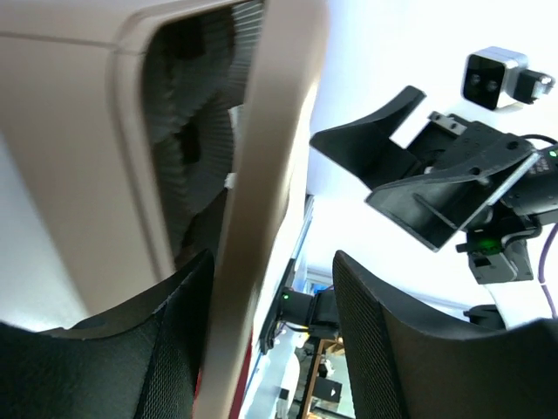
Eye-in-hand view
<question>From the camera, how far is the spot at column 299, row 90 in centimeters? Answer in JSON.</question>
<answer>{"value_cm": 8.0}</answer>
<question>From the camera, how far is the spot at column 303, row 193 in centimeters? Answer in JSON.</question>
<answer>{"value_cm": 74.8}</answer>
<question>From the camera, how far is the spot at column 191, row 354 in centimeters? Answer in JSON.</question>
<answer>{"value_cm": 9.8}</answer>
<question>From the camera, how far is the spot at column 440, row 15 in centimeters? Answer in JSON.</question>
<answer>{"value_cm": 57.3}</answer>
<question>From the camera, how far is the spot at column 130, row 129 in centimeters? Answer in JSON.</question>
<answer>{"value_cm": 9.8}</answer>
